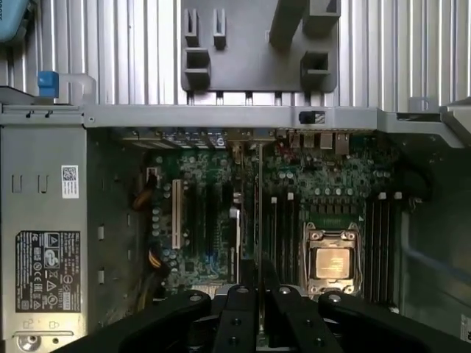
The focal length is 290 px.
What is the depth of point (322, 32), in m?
0.376
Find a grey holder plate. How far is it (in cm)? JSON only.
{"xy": [229, 55], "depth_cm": 37.9}
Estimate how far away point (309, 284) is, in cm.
37.0
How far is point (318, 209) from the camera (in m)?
0.369
